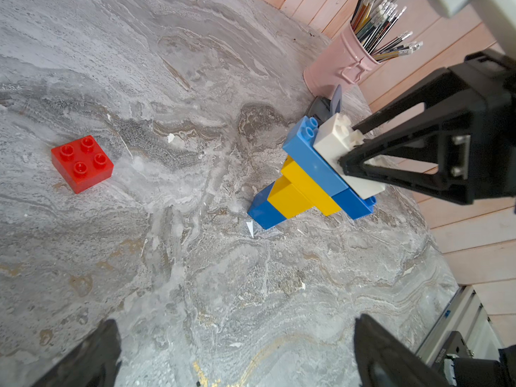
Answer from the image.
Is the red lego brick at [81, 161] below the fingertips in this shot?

no

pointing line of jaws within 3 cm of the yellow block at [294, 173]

no

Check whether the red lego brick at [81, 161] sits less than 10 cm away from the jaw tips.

no

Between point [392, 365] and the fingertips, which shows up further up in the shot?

the fingertips

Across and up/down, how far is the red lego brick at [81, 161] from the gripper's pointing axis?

left 11.8 cm and up 2.5 cm

